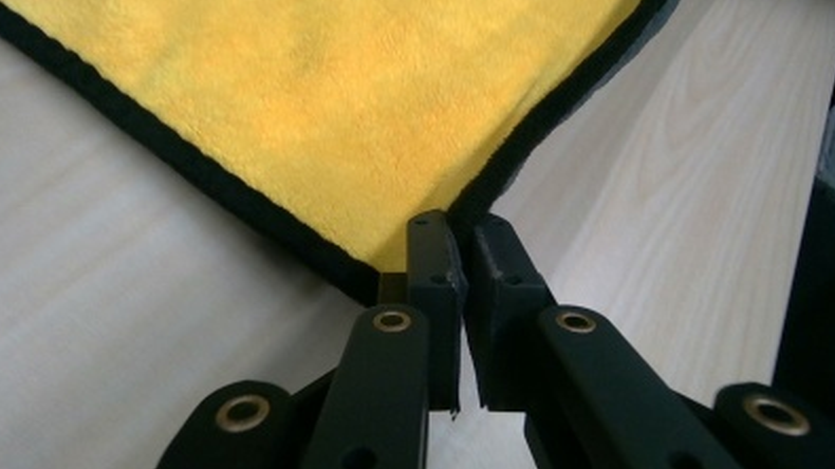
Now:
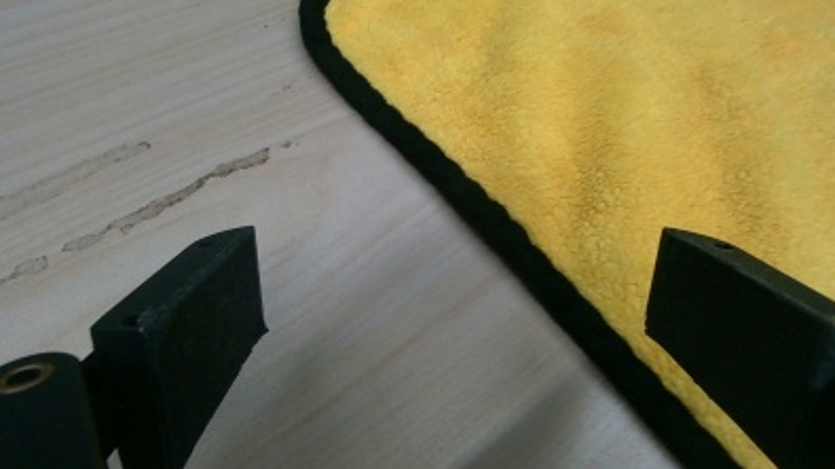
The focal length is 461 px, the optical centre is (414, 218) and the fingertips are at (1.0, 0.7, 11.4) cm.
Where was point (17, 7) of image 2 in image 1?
out of view
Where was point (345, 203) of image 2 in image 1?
[9, 161]
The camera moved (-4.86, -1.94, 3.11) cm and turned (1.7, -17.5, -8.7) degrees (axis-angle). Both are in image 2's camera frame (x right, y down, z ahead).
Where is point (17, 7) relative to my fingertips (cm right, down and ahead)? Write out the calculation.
Same point in image 1: out of view, so can't triangulate
Depth ≈ 17.2 cm
Right of the camera ≈ -15.0 cm
Down from the camera ≈ -8.0 cm
From the fingertips = (right, down, depth) - fingertips = (-15.0, -8.0, 17.2) - (1.0, 0.7, 11.4) = (-16.0, -8.7, 5.8) cm
Between the fingers? no
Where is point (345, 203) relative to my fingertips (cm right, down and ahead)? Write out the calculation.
Same point in image 1: (9, 161)
Lens distortion: small
Without the rotation = (9, 161) rotated by (-1.7, 17.5, 8.7) degrees = (221, 144)
Shift in x = 221 - 345 = -124 px
Pixels from centre = 221 - 414 = -193 px
Depth = (focal length × move right - pixels from centre × move ahead) / shift = (461 × (-4.86) - (-193) × 3.11) / (-124) = (-2240.46 - (-600.23)) / (-124) = -1640.23 / (-124) = 13.2 cm
Right of the camera = (x - centre x) × depth / focal length = (345 - 414) × 13.2 / 461 = -2.0 cm
Down from the camera = (y - centre y) × depth / focal length = (203 - 218) × 13.2 / 461 = -0.4 cm
From the fingertips = (right, down, depth) - fingertips = (-2.0, -0.4, 13.2) - (1.0, 0.7, 11.4) = (-3.0, -1.1, 1.8) cm
Between the fingers? no
